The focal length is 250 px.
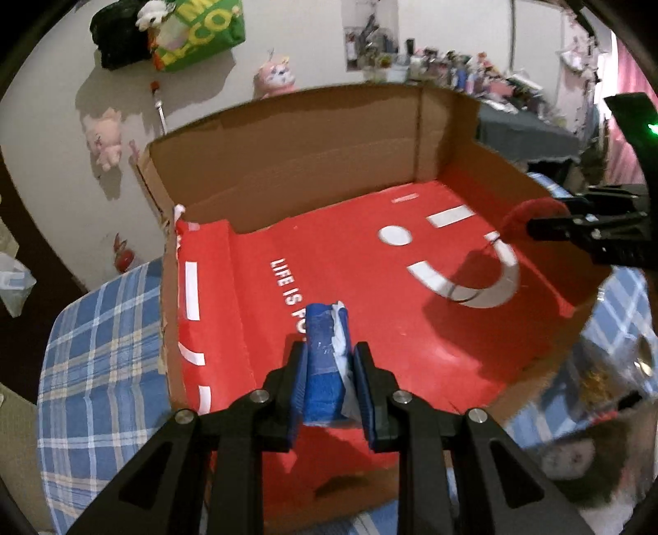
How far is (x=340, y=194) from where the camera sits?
10.92 inches

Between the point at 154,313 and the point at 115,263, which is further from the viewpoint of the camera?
the point at 115,263

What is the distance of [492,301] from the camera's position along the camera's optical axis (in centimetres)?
19.2

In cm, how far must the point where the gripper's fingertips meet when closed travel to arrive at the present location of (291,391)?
4.9

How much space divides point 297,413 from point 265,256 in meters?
0.184

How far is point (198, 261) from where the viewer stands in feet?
0.651

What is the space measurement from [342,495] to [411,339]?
0.391 feet

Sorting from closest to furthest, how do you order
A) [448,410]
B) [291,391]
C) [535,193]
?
[291,391], [448,410], [535,193]

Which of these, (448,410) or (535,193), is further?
(535,193)

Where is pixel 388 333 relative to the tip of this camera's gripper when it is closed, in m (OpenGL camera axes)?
(0.044, -0.001, -0.052)

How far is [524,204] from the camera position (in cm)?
15.6

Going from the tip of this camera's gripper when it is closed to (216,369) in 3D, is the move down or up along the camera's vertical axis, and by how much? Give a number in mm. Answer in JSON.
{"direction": "down", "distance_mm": 21}

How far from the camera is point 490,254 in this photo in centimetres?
22.7

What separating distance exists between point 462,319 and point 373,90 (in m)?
0.230

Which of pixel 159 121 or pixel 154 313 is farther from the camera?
pixel 159 121

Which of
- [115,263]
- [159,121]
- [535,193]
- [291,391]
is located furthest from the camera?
[115,263]

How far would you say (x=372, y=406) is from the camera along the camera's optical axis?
7.7 centimetres

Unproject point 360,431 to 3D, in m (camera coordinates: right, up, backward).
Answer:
(0.019, -0.093, -0.141)

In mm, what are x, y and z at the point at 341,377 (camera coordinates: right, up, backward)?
(5, -41, -106)

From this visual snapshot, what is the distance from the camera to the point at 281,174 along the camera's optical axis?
0.230 meters

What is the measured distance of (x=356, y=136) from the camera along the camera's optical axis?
22.9 cm

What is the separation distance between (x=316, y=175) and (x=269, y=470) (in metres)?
0.261

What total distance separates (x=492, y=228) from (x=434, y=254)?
0.103 metres

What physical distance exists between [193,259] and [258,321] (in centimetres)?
8.1

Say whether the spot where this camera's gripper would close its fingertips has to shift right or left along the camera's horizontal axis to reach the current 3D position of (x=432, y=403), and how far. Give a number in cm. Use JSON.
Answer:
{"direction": "right", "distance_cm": 7.0}

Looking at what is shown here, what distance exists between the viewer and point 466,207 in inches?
10.95

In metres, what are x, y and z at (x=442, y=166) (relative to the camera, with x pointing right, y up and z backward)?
(0.157, 0.166, -0.299)
